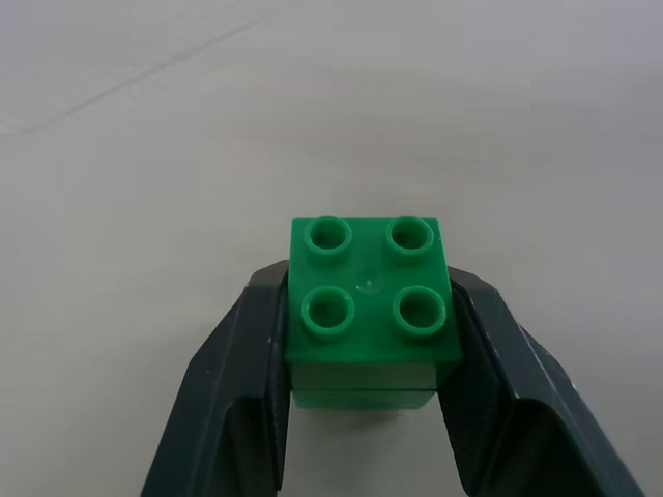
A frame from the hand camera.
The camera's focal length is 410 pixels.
**Question:** How far is the green cube at <369, 308> from me, looking through this camera (inches)?
**Answer:** 2.9

**Question:** How far is point <355, 247> from where the picture was taken (inches)?
**Answer:** 3.2

**Question:** Find the real distance, not the image one, between point <398, 375> and the green cube at <369, 308>. (Unit: inches)
**Answer:** 0.5

**Question:** At what distance from the camera does point <127, 94> appear (inches)?
**Answer:** 7.5

